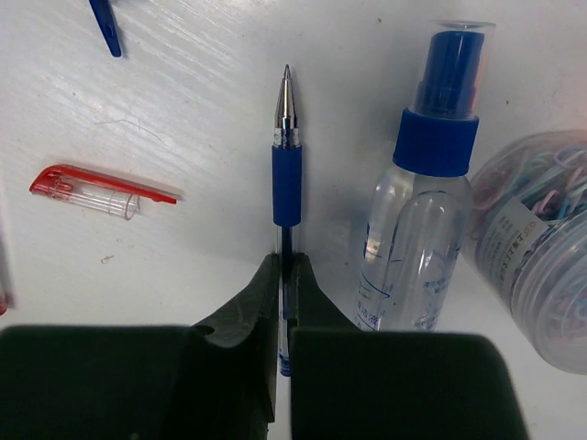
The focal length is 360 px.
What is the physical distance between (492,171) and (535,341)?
57 mm

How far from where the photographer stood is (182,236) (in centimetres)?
14.4

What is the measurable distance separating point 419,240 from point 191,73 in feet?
0.30

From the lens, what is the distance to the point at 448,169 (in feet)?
0.34

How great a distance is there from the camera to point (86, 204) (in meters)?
0.14

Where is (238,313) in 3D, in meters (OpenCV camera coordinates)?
(-0.015, 0.023, 0.085)

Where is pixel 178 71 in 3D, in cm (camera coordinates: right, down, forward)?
(-4.0, -4.7, 11.5)

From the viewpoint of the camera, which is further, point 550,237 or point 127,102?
point 127,102

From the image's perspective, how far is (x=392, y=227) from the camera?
0.382 feet

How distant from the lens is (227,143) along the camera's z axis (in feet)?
0.41

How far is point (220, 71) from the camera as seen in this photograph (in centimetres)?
11.5

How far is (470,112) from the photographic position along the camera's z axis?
101 mm

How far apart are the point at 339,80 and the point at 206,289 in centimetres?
10.1

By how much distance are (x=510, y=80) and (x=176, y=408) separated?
132mm

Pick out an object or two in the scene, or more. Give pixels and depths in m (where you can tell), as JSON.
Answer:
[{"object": "blue-capped clear tube", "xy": [422, 229]}, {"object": "red pen cap", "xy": [96, 191], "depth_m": 0.134}, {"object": "blue cap", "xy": [105, 23], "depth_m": 0.105}, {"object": "thin blue pen", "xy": [286, 179], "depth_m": 0.126}]

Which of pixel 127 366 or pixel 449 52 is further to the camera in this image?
pixel 449 52

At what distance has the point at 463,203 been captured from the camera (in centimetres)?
11.1

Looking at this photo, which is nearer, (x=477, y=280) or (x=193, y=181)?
(x=193, y=181)
